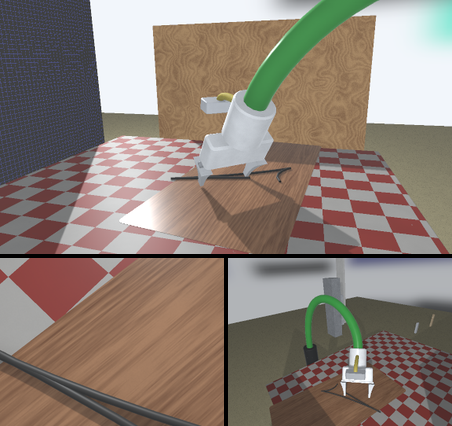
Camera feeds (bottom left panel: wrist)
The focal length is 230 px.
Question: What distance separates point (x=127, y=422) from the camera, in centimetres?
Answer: 12.4 centimetres

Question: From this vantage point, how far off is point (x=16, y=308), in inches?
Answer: 6.2 inches

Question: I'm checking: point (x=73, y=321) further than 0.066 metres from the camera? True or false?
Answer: true

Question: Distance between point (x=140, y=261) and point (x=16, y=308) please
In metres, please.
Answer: 0.084 metres

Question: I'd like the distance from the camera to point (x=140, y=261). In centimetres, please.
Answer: 15.1 centimetres

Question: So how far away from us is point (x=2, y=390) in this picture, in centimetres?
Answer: 14.4 centimetres

